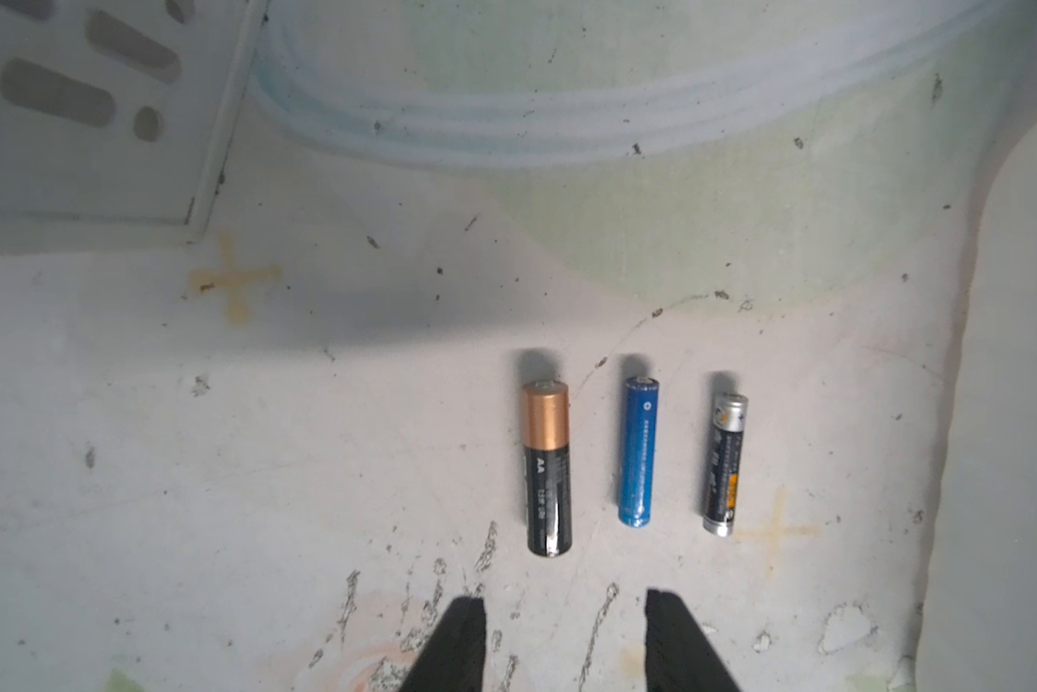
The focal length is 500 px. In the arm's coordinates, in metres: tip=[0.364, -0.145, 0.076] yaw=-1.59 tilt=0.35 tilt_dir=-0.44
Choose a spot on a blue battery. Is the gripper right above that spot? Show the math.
Blue battery: at (642, 389)
Going straight down, the gripper lands at: (540, 466)
Gap right in the picture ≈ 0.031 m
Gap up in the picture ≈ 0.019 m
Picture right, in the arm's axes = (cos(yaw), sin(yaw)) = (cos(-1.59), sin(-1.59)) = (-0.019, -1.000)
Picture up, in the arm's axes = (-sin(yaw), cos(yaw)) = (1.000, -0.019)
Move = gap right × picture right + gap up × picture up = 0.031 × (-0.019, -1.000) + 0.019 × (1.000, -0.019) = (0.018, -0.031) m
New position = tip + move = (0.364, -0.145) + (0.018, -0.031) = (0.382, -0.176) m
Length of the move = √(0.018² + (-0.031)²) = 0.036 m
Lined up (within 0.02 m)? 0.036 ≥ 0.02, so no
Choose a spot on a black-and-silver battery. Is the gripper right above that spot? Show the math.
Black-and-silver battery: at (732, 405)
Going straight down, the gripper lands at: (540, 466)
Gap right in the picture ≈ 0.060 m
Gap up in the picture ≈ 0.013 m
Picture right, in the arm's axes = (cos(yaw), sin(yaw)) = (cos(-1.59), sin(-1.59)) = (-0.019, -1.000)
Picture up, in the arm's axes = (-sin(yaw), cos(yaw)) = (1.000, -0.019)
Move = gap right × picture right + gap up × picture up = 0.060 × (-0.019, -1.000) + 0.013 × (1.000, -0.019) = (0.012, -0.060) m
New position = tip + move = (0.364, -0.145) + (0.012, -0.060) = (0.376, -0.205) m
Length of the move = √(0.012² + (-0.060)²) = 0.061 m
Lined up (within 0.02 m)? 0.061 ≥ 0.02, so no
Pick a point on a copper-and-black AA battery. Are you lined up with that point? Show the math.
Copper-and-black AA battery: at (547, 395)
Going straight down, the gripper lands at: (540, 466)
Gap right in the picture ≈ 0.002 m
Gap up in the picture ≈ 0.019 m
Picture right, in the arm's axes = (cos(yaw), sin(yaw)) = (cos(-1.59), sin(-1.59)) = (-0.019, -1.000)
Picture up, in the arm's axes = (-sin(yaw), cos(yaw)) = (1.000, -0.019)
Move = gap right × picture right + gap up × picture up = 0.002 × (-0.019, -1.000) + 0.019 × (1.000, -0.019) = (0.019, -0.002) m
New position = tip + move = (0.364, -0.145) + (0.019, -0.002) = (0.383, -0.147) m
Length of the move = √(0.019² + (-0.002)²) = 0.019 m
Lined up (within 0.02 m)? 0.019 < 0.02, so yes
